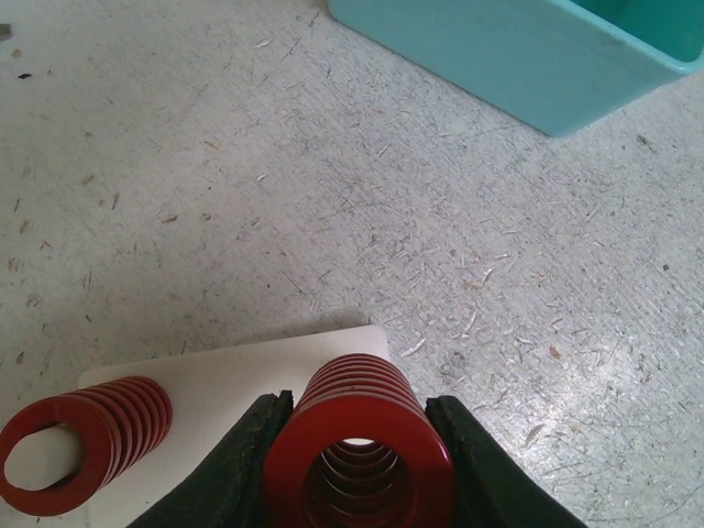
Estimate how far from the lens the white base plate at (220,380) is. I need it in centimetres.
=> 17.3 centimetres
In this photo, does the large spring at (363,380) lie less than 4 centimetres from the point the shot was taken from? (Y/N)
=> N
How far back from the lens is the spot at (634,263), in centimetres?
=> 19.9 centimetres
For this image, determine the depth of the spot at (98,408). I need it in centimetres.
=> 12.1 centimetres
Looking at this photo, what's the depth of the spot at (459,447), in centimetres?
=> 6.7 centimetres
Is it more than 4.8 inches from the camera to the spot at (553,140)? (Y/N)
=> Y
